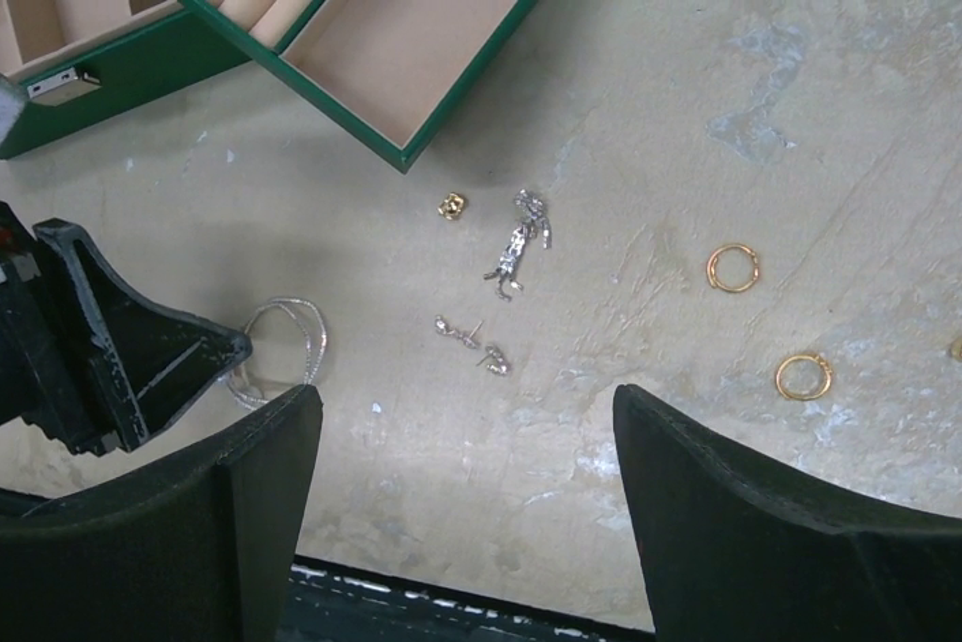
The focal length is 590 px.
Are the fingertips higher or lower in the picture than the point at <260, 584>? higher
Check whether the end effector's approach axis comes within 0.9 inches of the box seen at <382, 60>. no
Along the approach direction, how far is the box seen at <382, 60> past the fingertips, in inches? about 6.3 inches
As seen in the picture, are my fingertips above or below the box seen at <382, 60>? below
